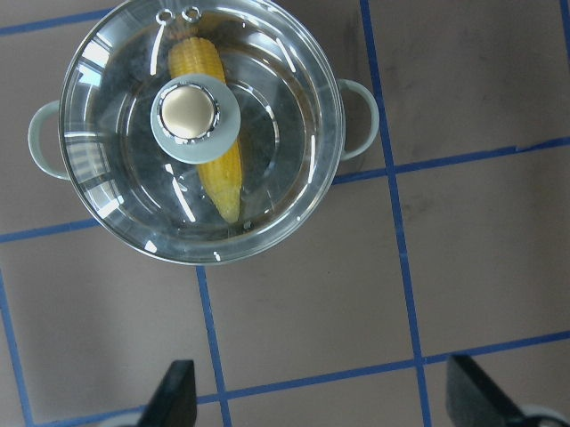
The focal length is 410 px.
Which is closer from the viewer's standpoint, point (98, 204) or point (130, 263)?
point (98, 204)

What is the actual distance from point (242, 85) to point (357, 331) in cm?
30.7

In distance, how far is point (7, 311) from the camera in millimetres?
483

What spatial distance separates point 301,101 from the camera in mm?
385

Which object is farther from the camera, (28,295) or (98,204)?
(28,295)

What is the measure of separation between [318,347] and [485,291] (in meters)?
0.21

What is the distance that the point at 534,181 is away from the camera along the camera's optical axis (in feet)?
1.60

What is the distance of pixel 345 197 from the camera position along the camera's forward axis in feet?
1.59

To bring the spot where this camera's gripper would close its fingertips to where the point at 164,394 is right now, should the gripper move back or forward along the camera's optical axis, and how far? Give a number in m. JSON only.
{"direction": "back", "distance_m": 0.039}

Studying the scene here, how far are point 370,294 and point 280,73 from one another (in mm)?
270

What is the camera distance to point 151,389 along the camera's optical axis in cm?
48.7

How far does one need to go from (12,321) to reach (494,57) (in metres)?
0.65

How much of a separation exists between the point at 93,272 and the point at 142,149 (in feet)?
0.60

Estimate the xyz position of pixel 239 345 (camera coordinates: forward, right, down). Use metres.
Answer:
(0.487, -0.061, 0.160)

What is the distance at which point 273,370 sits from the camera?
488mm

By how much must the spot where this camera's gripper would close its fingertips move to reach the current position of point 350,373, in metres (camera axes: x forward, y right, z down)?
(0.329, 0.060, 0.133)

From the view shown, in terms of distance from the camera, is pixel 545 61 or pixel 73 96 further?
pixel 545 61

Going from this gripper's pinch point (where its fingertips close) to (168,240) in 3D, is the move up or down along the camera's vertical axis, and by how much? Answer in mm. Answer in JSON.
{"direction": "up", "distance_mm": 32}

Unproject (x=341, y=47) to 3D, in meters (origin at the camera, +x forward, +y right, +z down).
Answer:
(0.482, 0.060, -0.192)

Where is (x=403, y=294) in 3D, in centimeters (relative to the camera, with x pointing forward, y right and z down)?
(48.8, 13.4, 10.0)

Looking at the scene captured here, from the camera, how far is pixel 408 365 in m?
0.49

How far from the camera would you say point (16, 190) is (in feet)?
1.58

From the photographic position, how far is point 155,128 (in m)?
0.31

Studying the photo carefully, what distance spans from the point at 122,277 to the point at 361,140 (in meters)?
0.32

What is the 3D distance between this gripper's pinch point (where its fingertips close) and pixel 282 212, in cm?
24.1
